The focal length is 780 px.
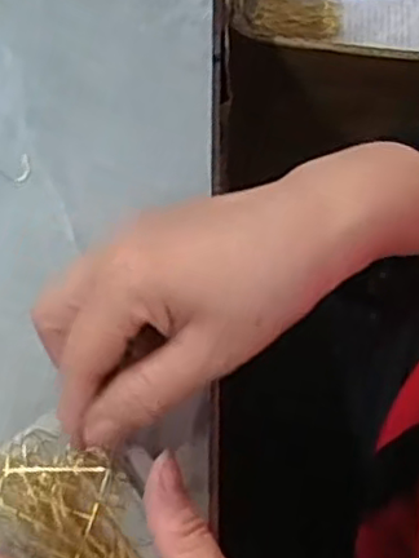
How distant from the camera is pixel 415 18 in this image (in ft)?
2.17

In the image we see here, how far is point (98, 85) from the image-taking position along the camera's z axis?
0.41 metres

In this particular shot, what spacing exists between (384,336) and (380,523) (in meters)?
0.12

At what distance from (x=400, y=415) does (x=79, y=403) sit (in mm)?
234

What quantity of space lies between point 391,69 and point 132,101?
0.21m

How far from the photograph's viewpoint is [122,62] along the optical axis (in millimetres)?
414

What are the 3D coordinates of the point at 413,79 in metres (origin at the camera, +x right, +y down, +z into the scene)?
(0.139, -0.137, 0.523)

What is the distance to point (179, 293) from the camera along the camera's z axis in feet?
0.92

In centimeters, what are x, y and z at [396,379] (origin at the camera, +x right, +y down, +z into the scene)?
(12.1, 6.3, 51.7)

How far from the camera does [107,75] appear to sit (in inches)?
16.20

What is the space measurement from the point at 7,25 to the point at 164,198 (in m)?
0.14

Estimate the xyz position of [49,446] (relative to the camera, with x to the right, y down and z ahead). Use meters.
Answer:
(-0.063, 0.065, 0.317)

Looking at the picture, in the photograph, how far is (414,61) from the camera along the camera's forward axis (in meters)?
0.51

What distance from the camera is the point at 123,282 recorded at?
0.28 metres

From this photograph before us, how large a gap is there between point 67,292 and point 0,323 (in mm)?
66

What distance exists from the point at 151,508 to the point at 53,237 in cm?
14.0

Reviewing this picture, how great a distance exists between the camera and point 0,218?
376mm

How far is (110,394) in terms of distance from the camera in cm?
29.6
